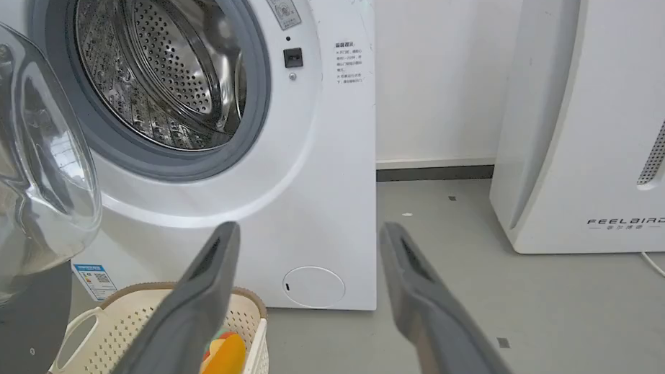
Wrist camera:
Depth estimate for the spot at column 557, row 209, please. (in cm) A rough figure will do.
In camera coordinates, the spot at column 557, row 209 has a depth of 71 cm.

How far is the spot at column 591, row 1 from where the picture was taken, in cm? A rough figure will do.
From the lens, the spot at column 591, row 1 is about 52 cm away.

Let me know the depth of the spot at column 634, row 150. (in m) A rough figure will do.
The camera sees the spot at column 634, row 150 at a depth of 0.63 m.

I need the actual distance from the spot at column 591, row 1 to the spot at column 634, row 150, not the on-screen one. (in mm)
In the real scene, the spot at column 591, row 1 and the spot at column 634, row 150 are separated by 267 mm, point to point.

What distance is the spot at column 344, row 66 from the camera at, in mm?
The estimated depth of the spot at column 344, row 66 from the camera is 429 mm.

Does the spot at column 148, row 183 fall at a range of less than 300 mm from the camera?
Nope

